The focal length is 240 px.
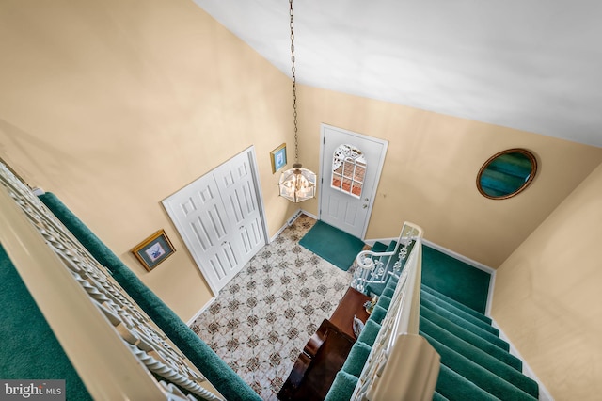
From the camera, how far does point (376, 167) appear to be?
11.5ft

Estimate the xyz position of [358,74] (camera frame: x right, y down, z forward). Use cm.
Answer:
(60, -129, 246)

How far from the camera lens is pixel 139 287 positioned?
1.24 metres

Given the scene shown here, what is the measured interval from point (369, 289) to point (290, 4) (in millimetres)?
3233

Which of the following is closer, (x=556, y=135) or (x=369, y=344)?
(x=369, y=344)

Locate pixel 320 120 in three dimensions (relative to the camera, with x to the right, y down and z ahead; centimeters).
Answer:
(29, -121, 360)

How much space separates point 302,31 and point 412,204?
8.65ft

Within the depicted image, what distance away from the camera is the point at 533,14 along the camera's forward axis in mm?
1102

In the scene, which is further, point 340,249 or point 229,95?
point 340,249

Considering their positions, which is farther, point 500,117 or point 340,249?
point 340,249

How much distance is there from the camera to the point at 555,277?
2.00 m

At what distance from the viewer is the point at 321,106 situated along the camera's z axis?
348cm

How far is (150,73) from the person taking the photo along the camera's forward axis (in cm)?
197

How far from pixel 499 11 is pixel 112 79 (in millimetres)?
2450

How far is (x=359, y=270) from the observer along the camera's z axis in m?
3.05

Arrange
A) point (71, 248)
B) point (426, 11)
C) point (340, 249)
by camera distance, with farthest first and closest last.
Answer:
1. point (340, 249)
2. point (426, 11)
3. point (71, 248)

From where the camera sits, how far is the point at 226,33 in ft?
7.78

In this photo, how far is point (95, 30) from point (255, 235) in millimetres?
3045

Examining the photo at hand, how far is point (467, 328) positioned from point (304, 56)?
125 inches

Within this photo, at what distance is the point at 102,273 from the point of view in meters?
1.15

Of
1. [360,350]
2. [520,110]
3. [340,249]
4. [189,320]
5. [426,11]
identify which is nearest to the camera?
[426,11]

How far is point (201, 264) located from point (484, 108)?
3553 millimetres

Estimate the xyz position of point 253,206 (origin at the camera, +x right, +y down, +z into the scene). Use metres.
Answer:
(-0.75, 0.10, 3.75)
